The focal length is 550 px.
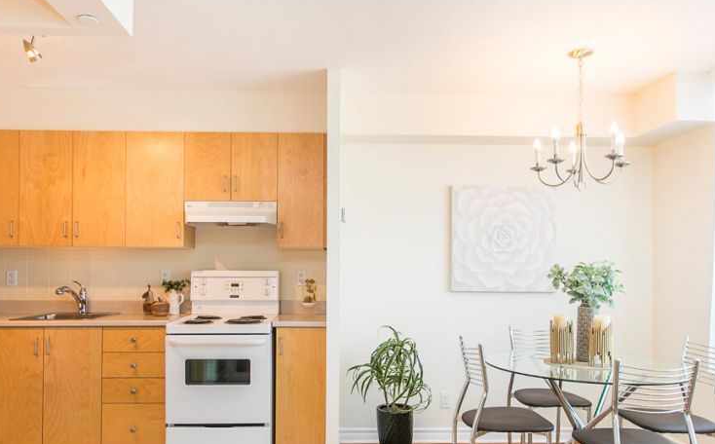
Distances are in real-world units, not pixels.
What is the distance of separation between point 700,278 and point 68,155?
429cm

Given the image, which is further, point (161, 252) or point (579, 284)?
point (161, 252)

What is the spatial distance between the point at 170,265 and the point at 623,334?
11.2 feet

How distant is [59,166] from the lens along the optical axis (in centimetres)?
372

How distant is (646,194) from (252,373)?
125 inches

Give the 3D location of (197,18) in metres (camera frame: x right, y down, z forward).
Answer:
(-0.81, -1.01, 2.81)

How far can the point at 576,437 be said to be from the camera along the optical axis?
104 inches

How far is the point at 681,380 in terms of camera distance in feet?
7.99

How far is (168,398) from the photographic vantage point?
10.6ft

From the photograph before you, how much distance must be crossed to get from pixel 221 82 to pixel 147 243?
1.22m

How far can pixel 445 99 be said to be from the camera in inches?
155

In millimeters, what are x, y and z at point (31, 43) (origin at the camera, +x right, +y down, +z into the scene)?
(-1629, -883, 2757)

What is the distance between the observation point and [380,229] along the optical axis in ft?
13.4

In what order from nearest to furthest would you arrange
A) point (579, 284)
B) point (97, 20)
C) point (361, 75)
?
1. point (97, 20)
2. point (579, 284)
3. point (361, 75)

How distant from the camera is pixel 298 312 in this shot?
3.93m

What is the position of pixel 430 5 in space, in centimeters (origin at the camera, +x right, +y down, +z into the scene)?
(34, -101, 267)

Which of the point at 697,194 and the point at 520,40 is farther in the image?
the point at 697,194

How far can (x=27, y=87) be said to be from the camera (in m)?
3.83

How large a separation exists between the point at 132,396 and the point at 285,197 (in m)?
1.63

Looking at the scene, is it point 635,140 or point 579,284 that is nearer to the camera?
point 579,284

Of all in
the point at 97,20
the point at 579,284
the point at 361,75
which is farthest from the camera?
the point at 361,75

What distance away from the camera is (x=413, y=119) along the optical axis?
12.9ft

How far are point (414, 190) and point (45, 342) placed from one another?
2684mm
